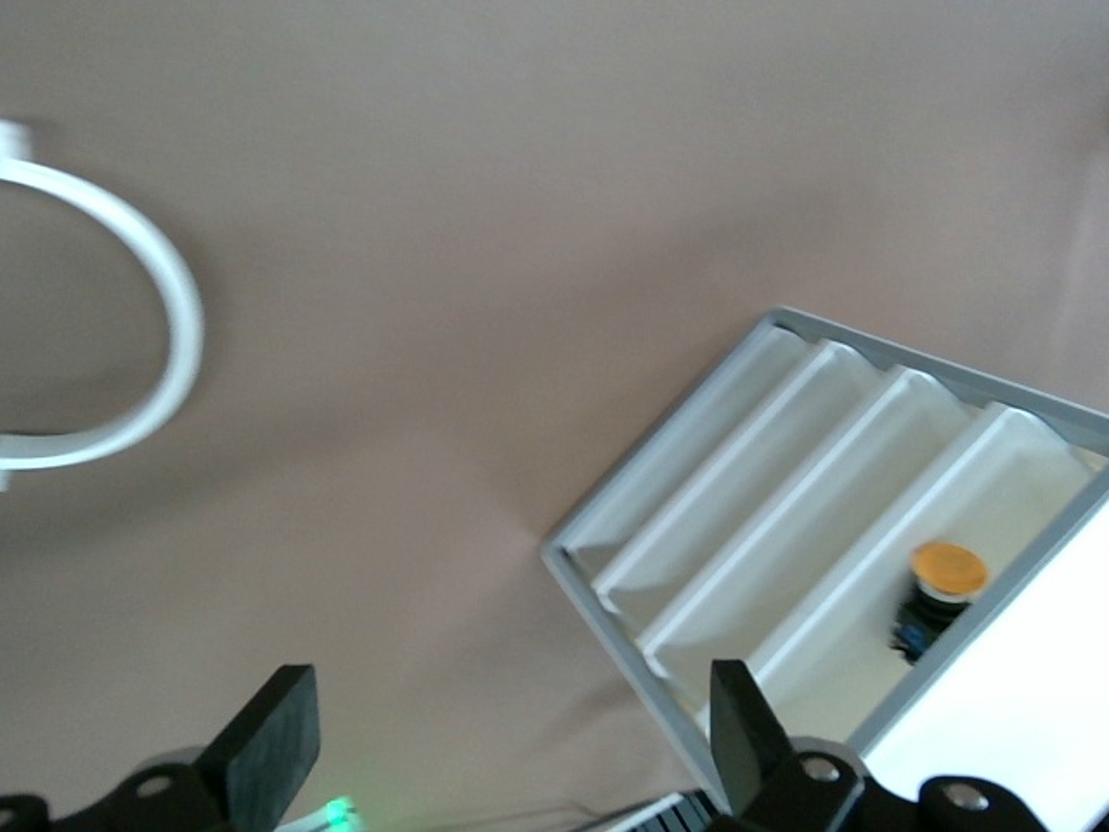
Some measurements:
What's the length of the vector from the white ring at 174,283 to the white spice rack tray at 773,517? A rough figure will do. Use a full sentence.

The straight-line distance between the white ring at 174,283 and the white spice rack tray at 773,517 is 15 inches.

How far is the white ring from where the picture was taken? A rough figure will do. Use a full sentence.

Relative to the camera, the white ring sits at a depth of 15 inches.

